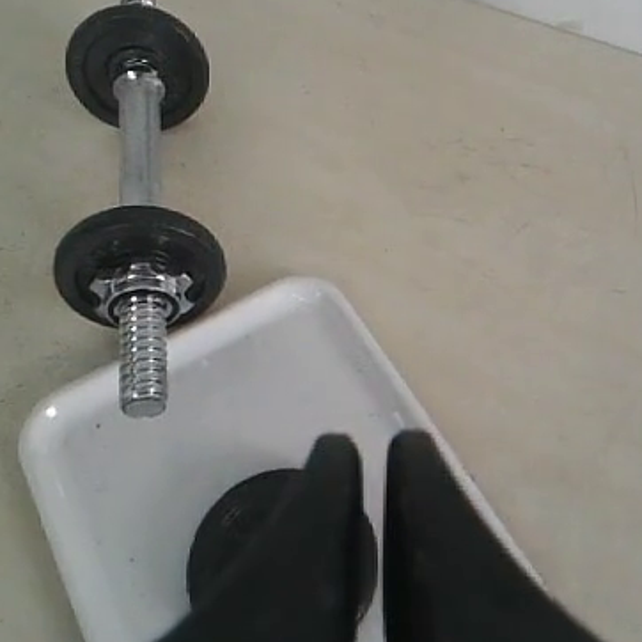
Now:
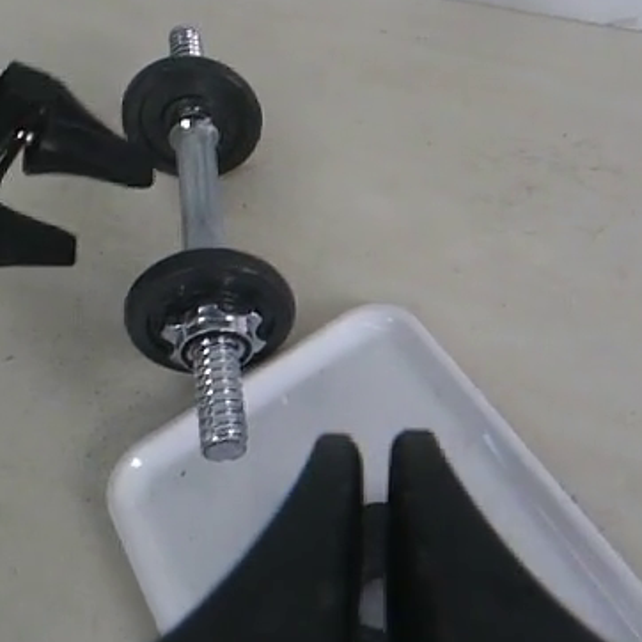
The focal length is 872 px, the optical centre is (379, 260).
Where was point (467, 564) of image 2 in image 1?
on the gripper
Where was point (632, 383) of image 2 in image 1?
[539, 376]
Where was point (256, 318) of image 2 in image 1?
[186, 280]
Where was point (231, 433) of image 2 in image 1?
[152, 391]
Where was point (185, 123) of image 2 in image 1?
[131, 74]
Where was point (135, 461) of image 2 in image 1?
[50, 411]
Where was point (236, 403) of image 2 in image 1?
[159, 362]
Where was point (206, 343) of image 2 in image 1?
[134, 300]
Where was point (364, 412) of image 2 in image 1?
[284, 381]
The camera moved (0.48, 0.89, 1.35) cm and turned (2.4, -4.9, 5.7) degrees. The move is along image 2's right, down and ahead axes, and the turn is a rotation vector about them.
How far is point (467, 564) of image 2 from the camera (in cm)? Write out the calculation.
Same point in image 1: it moves with the camera, so can't triangulate
Depth by eye ≈ 8.3 cm
